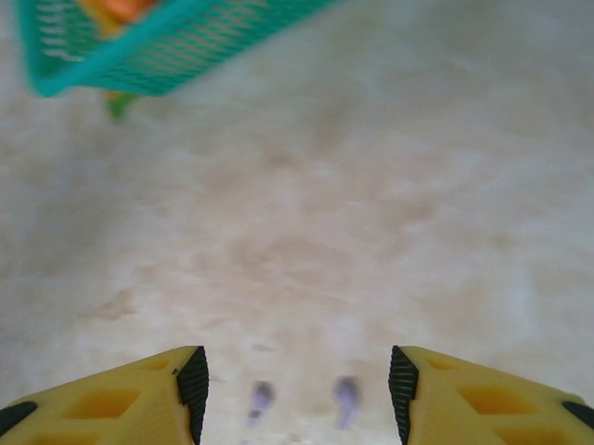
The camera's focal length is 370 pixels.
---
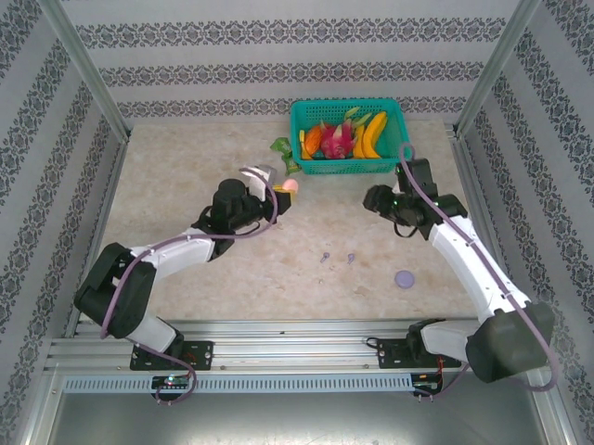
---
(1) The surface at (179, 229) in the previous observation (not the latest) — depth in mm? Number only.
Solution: 334
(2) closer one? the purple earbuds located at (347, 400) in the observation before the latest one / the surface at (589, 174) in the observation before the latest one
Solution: surface at (589, 174) in the observation before the latest one
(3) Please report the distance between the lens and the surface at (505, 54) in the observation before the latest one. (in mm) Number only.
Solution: 238
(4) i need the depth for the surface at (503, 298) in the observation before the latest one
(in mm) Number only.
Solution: 228
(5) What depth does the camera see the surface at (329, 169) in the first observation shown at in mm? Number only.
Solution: 281
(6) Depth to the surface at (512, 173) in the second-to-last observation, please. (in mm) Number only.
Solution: 231
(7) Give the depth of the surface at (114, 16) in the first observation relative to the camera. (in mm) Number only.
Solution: 317
